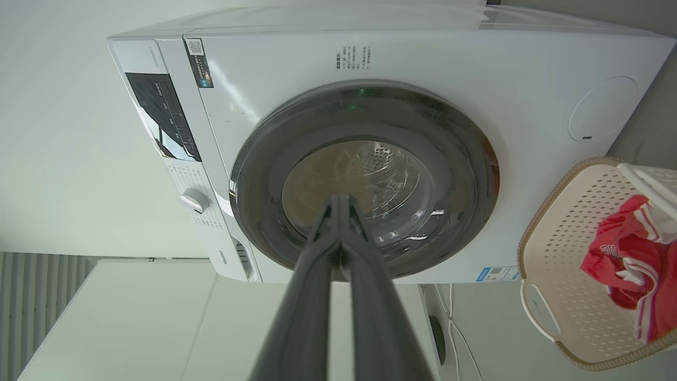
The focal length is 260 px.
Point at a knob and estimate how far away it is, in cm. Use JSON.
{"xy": [196, 201], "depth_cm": 52.3}
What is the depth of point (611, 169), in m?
0.375
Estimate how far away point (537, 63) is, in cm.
35.9
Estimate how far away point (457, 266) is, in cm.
66.6
